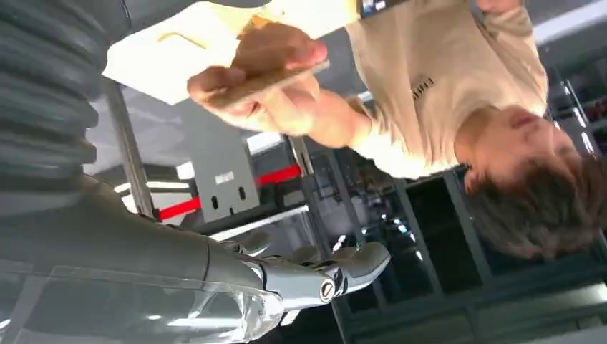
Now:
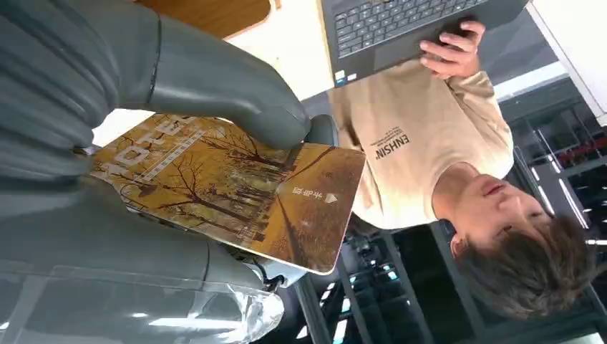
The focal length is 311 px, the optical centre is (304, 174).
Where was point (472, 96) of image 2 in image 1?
[507, 35]
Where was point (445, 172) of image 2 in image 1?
[470, 114]
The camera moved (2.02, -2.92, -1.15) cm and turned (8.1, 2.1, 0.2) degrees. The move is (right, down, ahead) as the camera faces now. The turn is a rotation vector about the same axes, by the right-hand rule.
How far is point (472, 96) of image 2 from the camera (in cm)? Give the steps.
In image 1: (507, 35)
Lens distortion: small
With the camera's turn undone = (507, 35) rotated by (-8.1, -2.1, -0.2) degrees = (481, 87)
Shift in x = 481 - 472 = 9 px, too small to triangulate
Depth ≈ 73.9 cm
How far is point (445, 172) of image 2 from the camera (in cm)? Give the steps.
In image 1: (470, 114)
Lens distortion: small
With the camera's turn undone = (470, 114) rotated by (-8.1, -2.1, -0.2) degrees = (453, 159)
Shift in y = 159 - 172 = -13 px
Pixels from centre = 159 - 174 = -15 px
Depth = (focal length * move down - pixels from centre * move ahead) / shift = (311 * (-2.92) - (-15) * (-1.15)) / (-13) = (-908.12 - 17.25) / (-13) = -925.37 / (-13) = 71.2 cm
